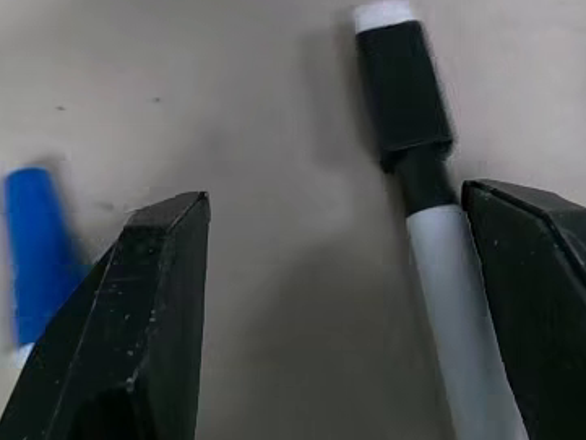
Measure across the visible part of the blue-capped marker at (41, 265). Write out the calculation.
True size ≈ 1.3 cm
Edge pixels: (11, 268), (79, 263)
Size in the image = √((79 - 11)² + (268 - 263)²) = 68 px
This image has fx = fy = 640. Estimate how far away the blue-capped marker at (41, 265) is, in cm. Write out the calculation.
Distance = focal length · true size / size in the image = 640 · 1.3 / 68 = 12.2 cm
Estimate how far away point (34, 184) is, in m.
0.13
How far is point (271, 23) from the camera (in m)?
0.13
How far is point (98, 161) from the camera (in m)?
0.13
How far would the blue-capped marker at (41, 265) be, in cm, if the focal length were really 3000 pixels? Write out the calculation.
Distance = focal length · true size / size in the image = 3000 · 1.3 / 68 = 57.4 cm
